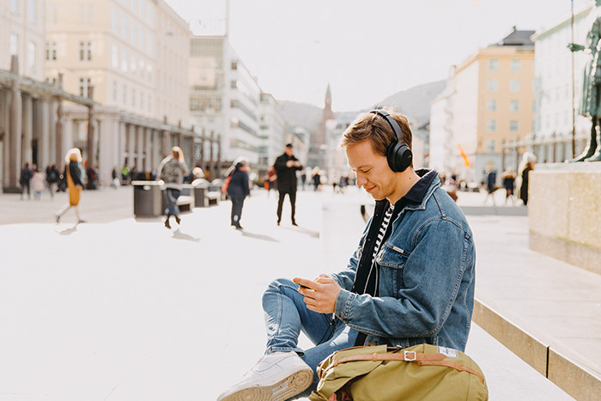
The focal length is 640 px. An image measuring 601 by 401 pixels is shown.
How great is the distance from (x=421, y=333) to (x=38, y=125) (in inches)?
1529

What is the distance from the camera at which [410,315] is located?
2.22m

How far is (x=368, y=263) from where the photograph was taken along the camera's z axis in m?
2.61

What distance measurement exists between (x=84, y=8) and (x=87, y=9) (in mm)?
193

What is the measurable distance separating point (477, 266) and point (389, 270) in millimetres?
5309

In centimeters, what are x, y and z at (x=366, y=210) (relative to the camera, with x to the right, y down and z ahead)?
(162, 25, 1570)

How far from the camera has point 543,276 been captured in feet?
21.9

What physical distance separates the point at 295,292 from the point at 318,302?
0.76 m

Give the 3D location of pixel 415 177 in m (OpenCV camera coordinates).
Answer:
(0.45, -0.09, 2.51)

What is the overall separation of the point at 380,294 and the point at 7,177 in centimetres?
3407

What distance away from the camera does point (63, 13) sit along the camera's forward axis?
48344 mm

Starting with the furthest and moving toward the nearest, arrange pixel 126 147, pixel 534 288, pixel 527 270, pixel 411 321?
pixel 126 147 > pixel 527 270 > pixel 534 288 > pixel 411 321

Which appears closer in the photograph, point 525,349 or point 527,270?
point 525,349

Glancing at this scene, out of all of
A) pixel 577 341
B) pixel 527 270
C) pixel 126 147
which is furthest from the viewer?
pixel 126 147

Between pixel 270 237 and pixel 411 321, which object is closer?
pixel 411 321

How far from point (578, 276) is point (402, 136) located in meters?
5.17

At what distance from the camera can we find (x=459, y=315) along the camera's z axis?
2.38 metres

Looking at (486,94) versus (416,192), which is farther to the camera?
(486,94)

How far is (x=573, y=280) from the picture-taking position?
6.48 m

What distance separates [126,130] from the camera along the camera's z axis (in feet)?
166

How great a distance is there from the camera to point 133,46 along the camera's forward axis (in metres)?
54.2

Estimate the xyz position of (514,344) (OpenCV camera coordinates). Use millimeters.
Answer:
(1466, 987, 4367)

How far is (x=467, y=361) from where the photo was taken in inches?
83.2
